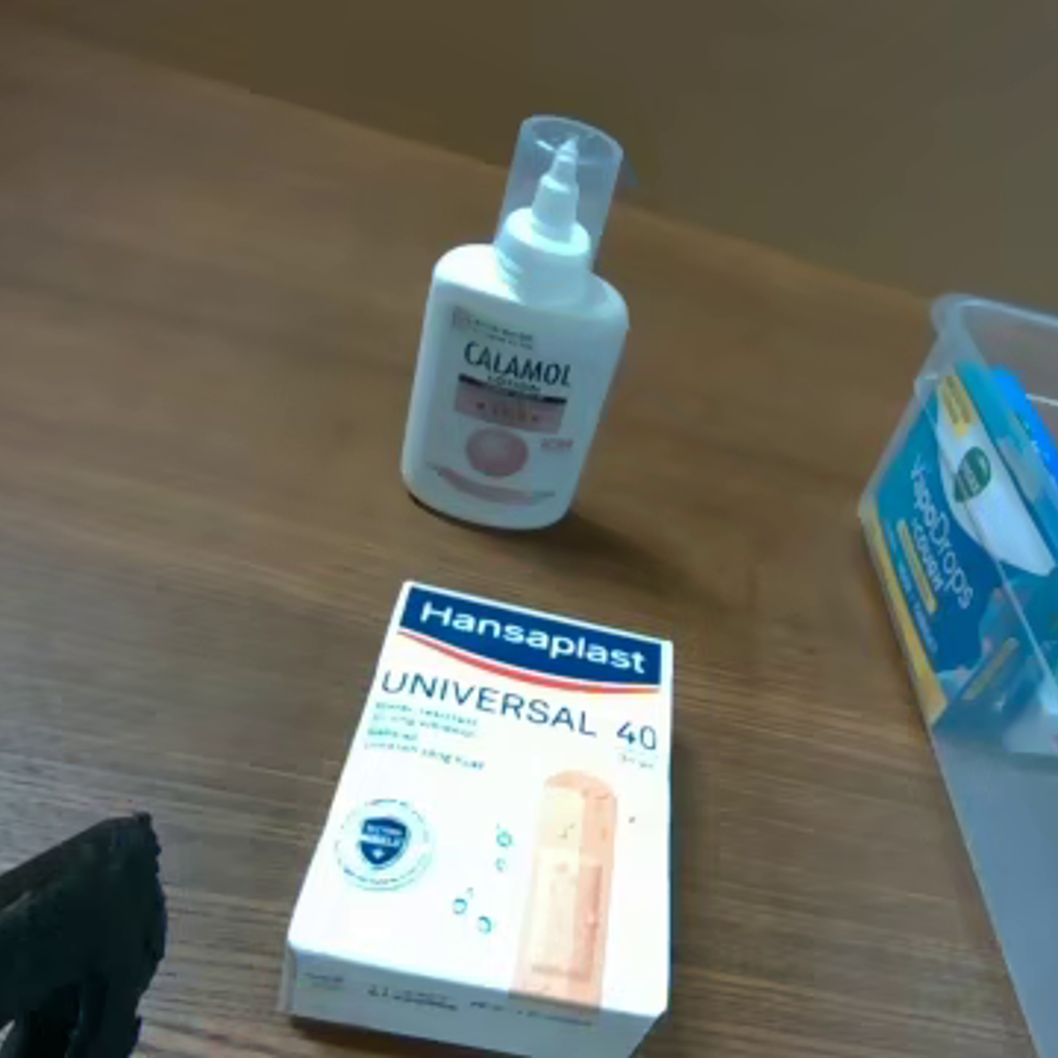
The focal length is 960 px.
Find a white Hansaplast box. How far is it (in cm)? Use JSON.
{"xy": [480, 936], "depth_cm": 20.3}
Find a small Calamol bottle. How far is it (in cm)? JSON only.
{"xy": [524, 318], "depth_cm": 28.7}
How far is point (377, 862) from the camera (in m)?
0.21
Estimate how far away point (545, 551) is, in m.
0.35
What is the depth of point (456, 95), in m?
0.56
